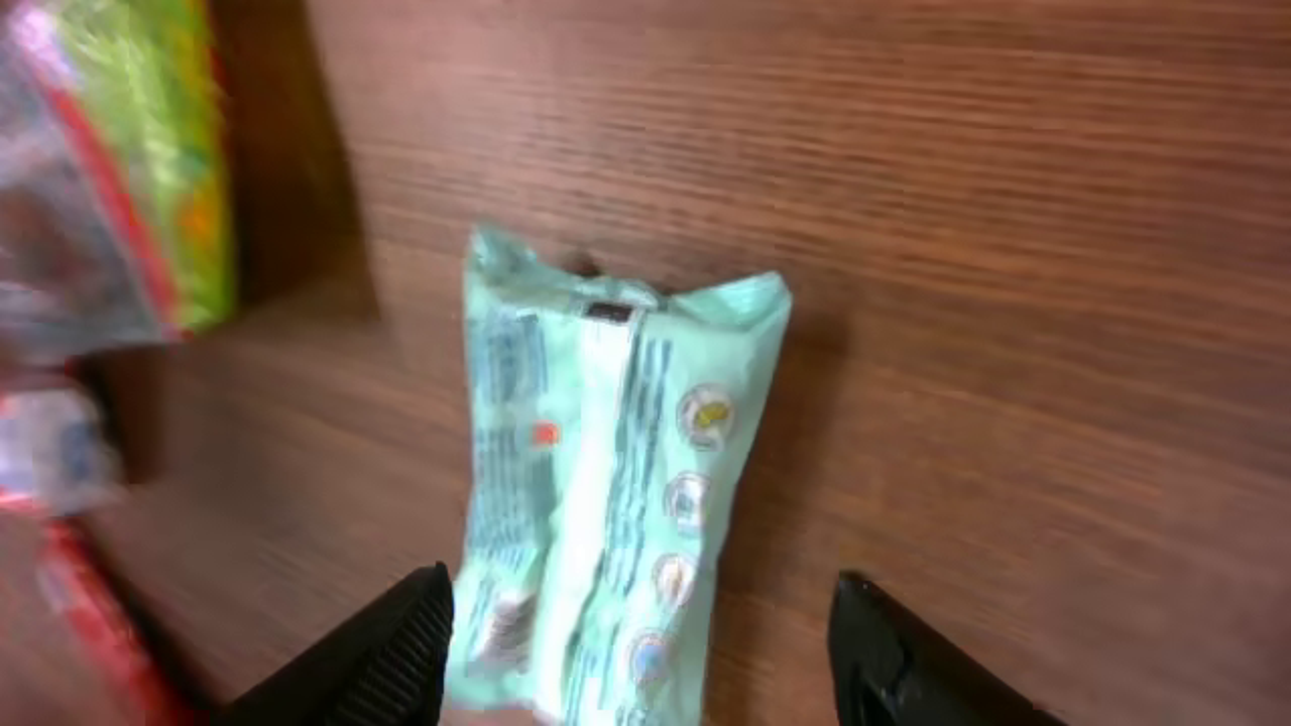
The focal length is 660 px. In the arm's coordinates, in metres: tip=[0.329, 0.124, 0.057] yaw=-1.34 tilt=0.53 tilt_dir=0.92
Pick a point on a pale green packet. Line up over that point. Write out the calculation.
Pale green packet: at (620, 372)
Where the gripper would land: (713, 523)
Offset right in the image ≈ -0.018 m
Offset up in the image ≈ 0.031 m
Image right, in the arm's axes = (cos(yaw), sin(yaw)) = (cos(-1.34), sin(-1.34)) = (0.229, -0.973)
Image up, in the arm's axes = (-sin(yaw), cos(yaw)) = (0.973, 0.229)
Move = offset right × image right + offset up × image up = -0.018 × (0.229, -0.973) + 0.031 × (0.973, 0.229) = (0.026, 0.025) m
New position = tip + move = (0.329, 0.124) + (0.026, 0.025) = (0.355, 0.149) m
Distance to move = √(0.026² + 0.025²) = 0.036 m
Already lined up (within 0.02 m)? 0.036 ≥ 0.02, so no
